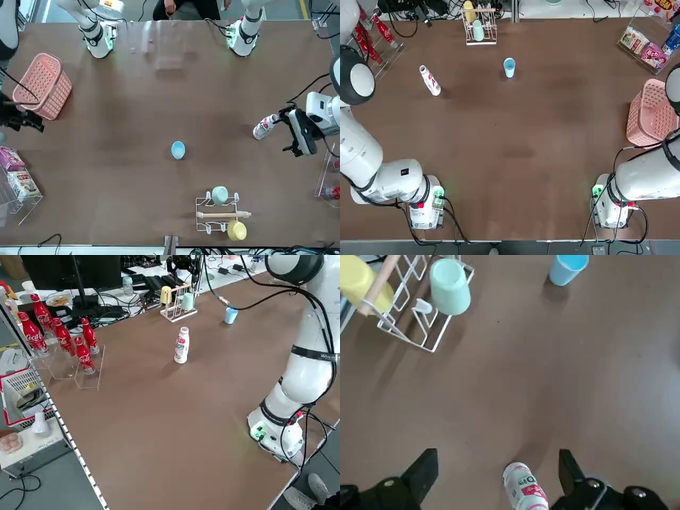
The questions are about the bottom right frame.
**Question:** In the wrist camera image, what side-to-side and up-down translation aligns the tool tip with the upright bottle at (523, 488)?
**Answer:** Right 2.6 cm; down 15.9 cm.

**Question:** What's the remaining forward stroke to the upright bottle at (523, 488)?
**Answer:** 19.2 cm.

